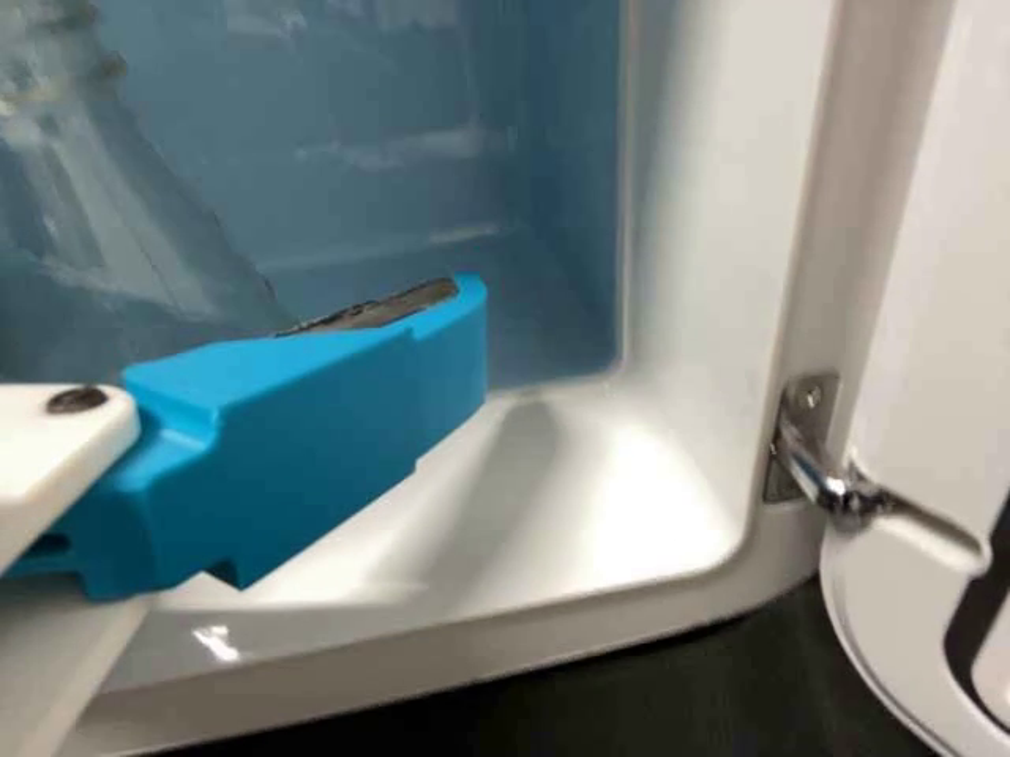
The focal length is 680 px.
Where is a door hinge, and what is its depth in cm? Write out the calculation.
Location: (800, 466)
Endpoints: (782, 396), (840, 524)
Size in pixels = sqrt((840 - 782)^2 + (524 - 396)^2) = 141 px
True size: about 2.7 cm
Distance = focal length * true size / size in pixels = 680 * 2.7 / 141 = 13.0 cm
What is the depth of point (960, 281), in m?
0.104
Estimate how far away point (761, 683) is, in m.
0.163
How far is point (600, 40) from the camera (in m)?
0.182
